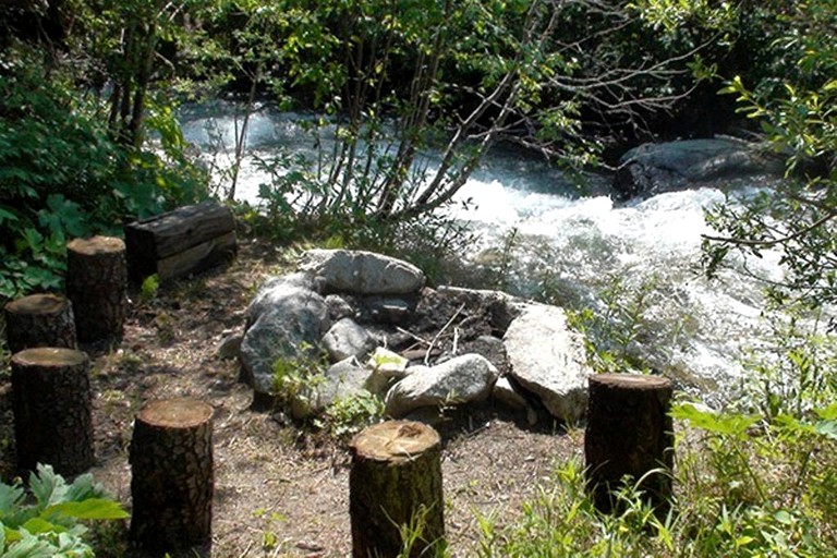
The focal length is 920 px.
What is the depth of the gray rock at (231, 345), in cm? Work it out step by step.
Edge pixels: (241, 334), (220, 358)
Physical span: about 18.5 cm
Span in pixels = sqrt((241 - 220)^2 + (358 - 334)^2) = 32 px
Distance = focal length * physical span / span in pixels = 920 * 18.5 / 32 = 531.9 cm
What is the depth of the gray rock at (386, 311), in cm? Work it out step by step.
Edge pixels: (365, 307), (414, 308)
Physical span: about 30.2 cm
Span in pixels = sqrt((414 - 365)^2 + (308 - 307)^2) = 49 px
Distance = focal length * physical span / span in pixels = 920 * 30.2 / 49 = 567.0 cm
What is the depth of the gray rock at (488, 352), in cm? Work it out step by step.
Edge pixels: (465, 345), (507, 370)
Physical span: about 27.7 cm
Span in pixels = sqrt((507 - 465)^2 + (370 - 345)^2) = 49 px
Distance = focal length * physical span / span in pixels = 920 * 27.7 / 49 = 520.1 cm
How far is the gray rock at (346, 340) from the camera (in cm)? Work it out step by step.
Edge pixels: (332, 361), (366, 329)
Physical span: about 26.3 cm
Span in pixels = sqrt((366 - 332)^2 + (361 - 329)^2) = 47 px
Distance = focal length * physical span / span in pixels = 920 * 26.3 / 47 = 514.8 cm
